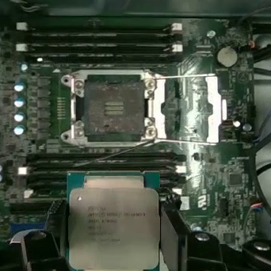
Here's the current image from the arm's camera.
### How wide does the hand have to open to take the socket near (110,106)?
approx. 0.088 metres

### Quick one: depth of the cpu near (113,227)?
approx. 0.148 metres

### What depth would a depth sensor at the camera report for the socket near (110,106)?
approx. 0.309 metres

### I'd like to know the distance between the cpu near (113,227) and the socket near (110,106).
approx. 0.168 metres

